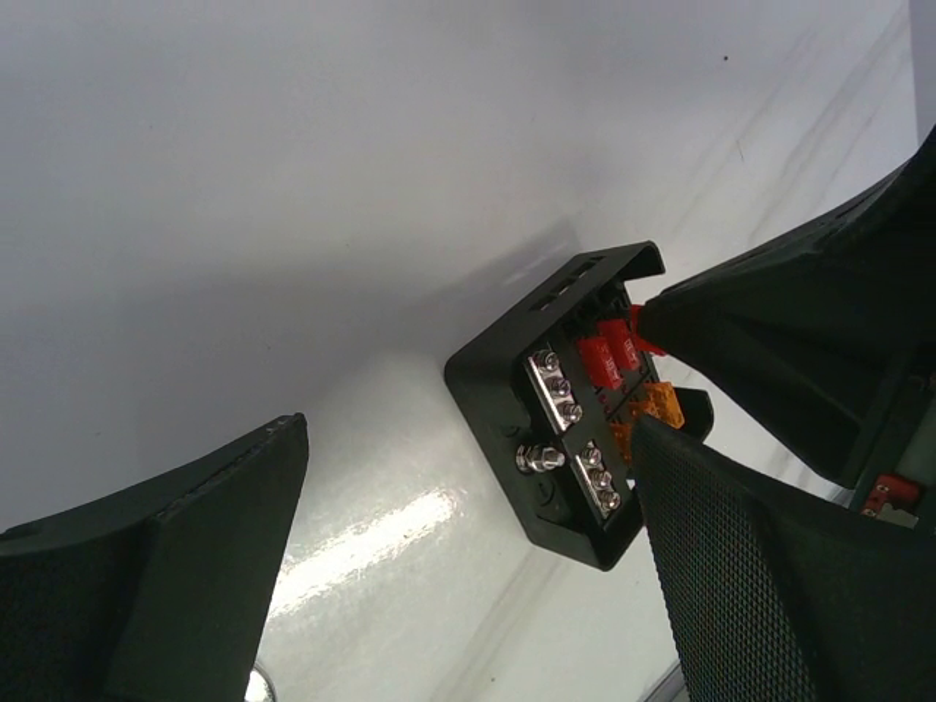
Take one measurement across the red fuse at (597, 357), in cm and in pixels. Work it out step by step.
Real size ≈ 1.9 cm
Opposite edges: (589, 338), (610, 388)
Apparent size = √((610 - 589)² + (388 - 338)²) = 54 px
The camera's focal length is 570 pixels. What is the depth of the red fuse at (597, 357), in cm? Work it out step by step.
Distance = focal length × real size / apparent size = 570 × 1.9 / 54 = 20.1 cm
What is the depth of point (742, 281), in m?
0.157
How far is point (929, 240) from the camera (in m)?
0.116
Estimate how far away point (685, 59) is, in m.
0.280
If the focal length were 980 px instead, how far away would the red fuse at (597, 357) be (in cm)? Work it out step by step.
Distance = focal length × real size / apparent size = 980 × 1.9 / 54 = 34.5 cm
